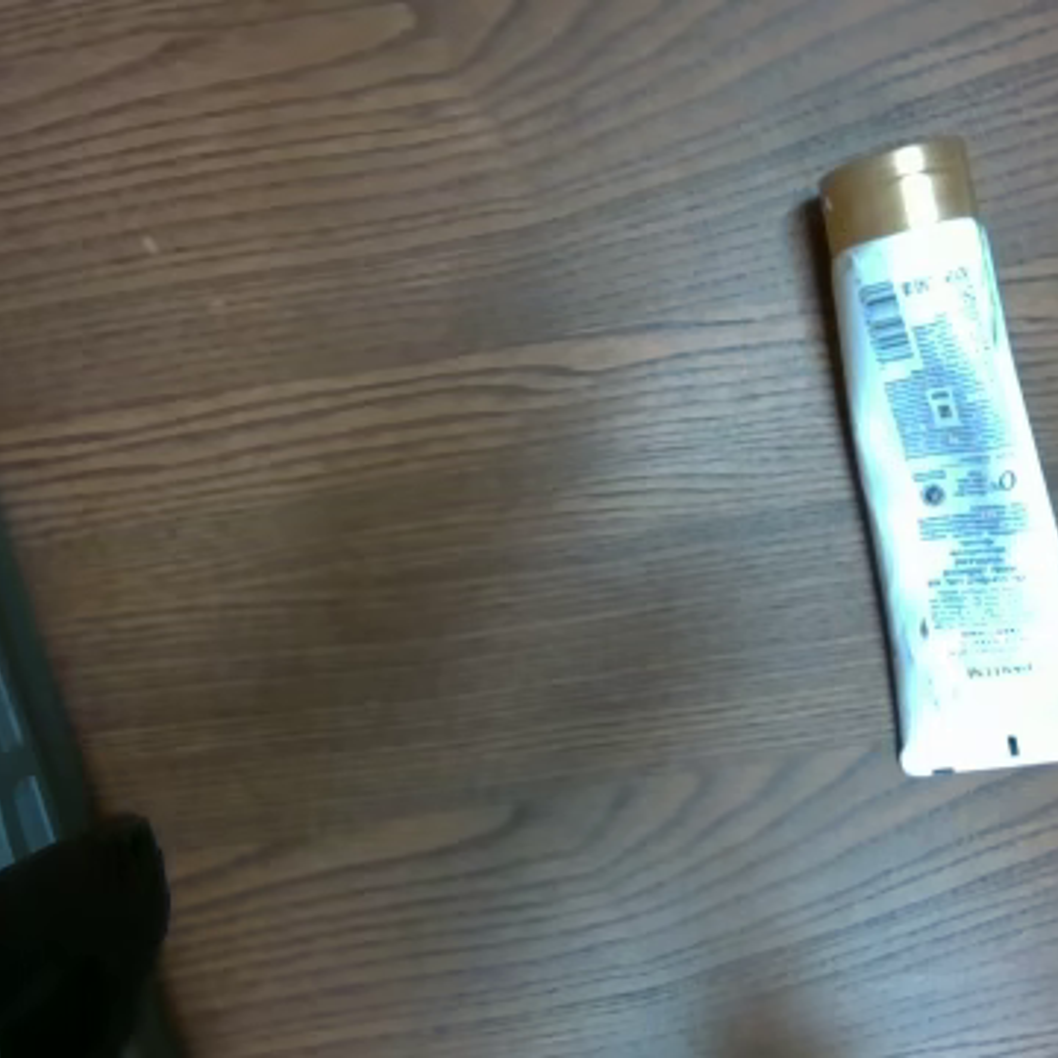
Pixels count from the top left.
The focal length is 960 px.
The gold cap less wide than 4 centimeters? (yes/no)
yes
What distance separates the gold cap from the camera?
roughly 29.3 centimeters
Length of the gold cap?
roughly 4.6 centimeters
